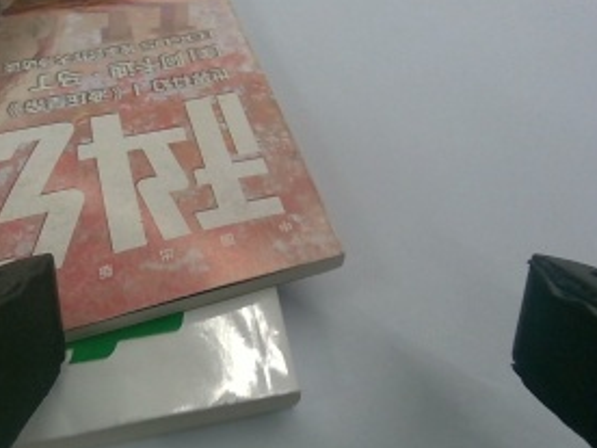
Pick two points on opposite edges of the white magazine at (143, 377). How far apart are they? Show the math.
Actual span ≈ 2.2 cm
Opposite edges: (132, 328), (156, 433)
Apparent span = √((156 - 132)² + (433 - 328)²) = 108 px
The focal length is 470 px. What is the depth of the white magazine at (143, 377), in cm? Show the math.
Distance from the camera = focal length · actual span / apparent span = 470 · 2.2 / 108 = 9.6 cm
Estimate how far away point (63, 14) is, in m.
0.148
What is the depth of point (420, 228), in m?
0.135
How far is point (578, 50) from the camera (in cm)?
17.4
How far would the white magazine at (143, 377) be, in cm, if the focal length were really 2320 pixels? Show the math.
Distance from the camera = focal length · actual span / apparent span = 2320 · 2.2 / 108 = 47.3 cm
